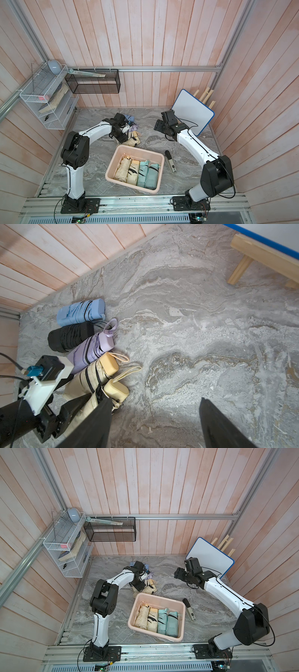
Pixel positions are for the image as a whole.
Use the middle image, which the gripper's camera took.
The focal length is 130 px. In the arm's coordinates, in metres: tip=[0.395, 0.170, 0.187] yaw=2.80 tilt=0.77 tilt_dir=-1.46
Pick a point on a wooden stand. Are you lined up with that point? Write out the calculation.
Wooden stand: pixel (276, 263)
Going straight down, the gripper lands at: (192, 379)
Offset right in the image: about 0.124 m
Offset up in the image: about 0.147 m
Image right, in the arm's axes = (cos(yaw), sin(yaw)) = (cos(2.80), sin(2.80)) = (-0.942, 0.335)
Image up, in the arm's axes = (-sin(yaw), cos(yaw)) = (-0.335, -0.942)
Move = offset right * image right + offset up * image up = 0.124 * (-0.942, 0.335) + 0.147 * (-0.335, -0.942) = (-0.166, -0.097) m
New position = tip + move = (0.395, 0.170) + (-0.166, -0.097) = (0.229, 0.073) m
Length of the move = sqrt((-0.166)^2 + (-0.097)^2) = 0.192 m
Lined up (within 0.02 m)? 0.192 >= 0.02, so no
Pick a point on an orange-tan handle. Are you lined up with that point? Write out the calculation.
Orange-tan handle: pixel (109, 363)
Going straight down, the gripper lands at: (192, 379)
Offset right in the image: about -0.188 m
Offset up in the image: about 0.029 m
Image right, in the arm's axes = (cos(yaw), sin(yaw)) = (cos(2.80), sin(2.80)) = (-0.942, 0.335)
Image up, in the arm's axes = (-sin(yaw), cos(yaw)) = (-0.335, -0.942)
Move = offset right * image right + offset up * image up = -0.188 * (-0.942, 0.335) + 0.029 * (-0.335, -0.942) = (0.167, -0.090) m
New position = tip + move = (0.395, 0.170) + (0.167, -0.090) = (0.562, 0.080) m
Length of the move = sqrt(0.167^2 + (-0.090)^2) = 0.190 m
Lined up (within 0.02 m)? 0.190 >= 0.02, so no
